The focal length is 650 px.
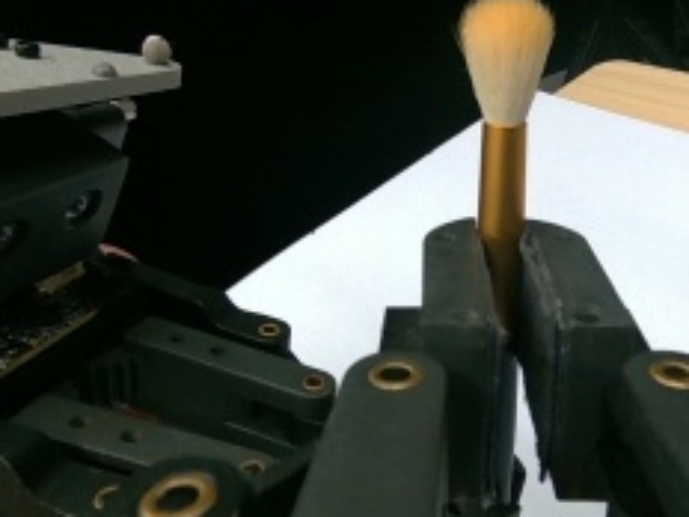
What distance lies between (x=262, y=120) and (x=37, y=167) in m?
1.10

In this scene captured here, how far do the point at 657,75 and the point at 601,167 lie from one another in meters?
0.17

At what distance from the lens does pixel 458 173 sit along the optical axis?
20.50 inches

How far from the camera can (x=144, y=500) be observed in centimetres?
5.9

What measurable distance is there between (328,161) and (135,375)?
1.18m

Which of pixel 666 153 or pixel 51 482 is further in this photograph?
pixel 666 153

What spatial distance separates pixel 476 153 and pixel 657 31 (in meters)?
1.16

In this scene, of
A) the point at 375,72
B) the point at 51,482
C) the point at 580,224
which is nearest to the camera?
the point at 51,482

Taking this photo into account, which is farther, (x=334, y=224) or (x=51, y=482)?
(x=334, y=224)

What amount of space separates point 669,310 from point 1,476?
0.32 metres

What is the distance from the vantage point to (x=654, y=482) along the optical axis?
6.0cm

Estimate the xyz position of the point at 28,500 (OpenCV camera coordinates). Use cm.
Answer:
(-4.9, 3.8, 11.1)

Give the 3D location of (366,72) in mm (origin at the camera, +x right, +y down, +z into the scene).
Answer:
(49, -375, 1296)

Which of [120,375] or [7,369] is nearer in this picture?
[7,369]

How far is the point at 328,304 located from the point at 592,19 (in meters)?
1.28

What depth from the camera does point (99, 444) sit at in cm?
12.4

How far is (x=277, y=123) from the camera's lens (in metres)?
1.23

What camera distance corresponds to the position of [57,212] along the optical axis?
139mm

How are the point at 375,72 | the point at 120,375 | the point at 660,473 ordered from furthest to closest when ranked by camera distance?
the point at 375,72 > the point at 120,375 > the point at 660,473

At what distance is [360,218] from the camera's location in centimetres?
52.6

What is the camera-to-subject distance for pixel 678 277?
347 millimetres

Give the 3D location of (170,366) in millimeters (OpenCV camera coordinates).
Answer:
(-38, 24, 153)

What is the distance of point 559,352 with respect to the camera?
0.07 m
